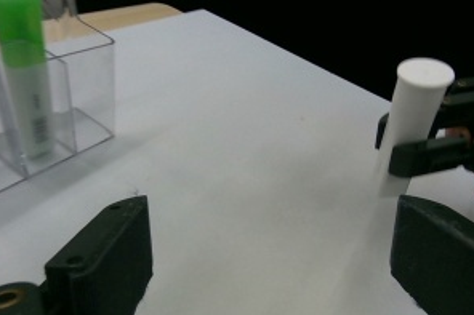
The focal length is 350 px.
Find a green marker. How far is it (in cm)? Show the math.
Pixel: (26, 72)
Opposite edges: (7, 80), (46, 76)
Apparent span = sqrt((46 - 7)^2 + (80 - 76)^2) = 39 px
Real span: about 2.2 cm
Distance = focal length * real span / apparent span = 350 * 2.2 / 39 = 19.7 cm
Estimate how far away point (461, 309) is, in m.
0.076
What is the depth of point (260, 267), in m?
0.248
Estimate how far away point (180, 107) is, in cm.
36.6
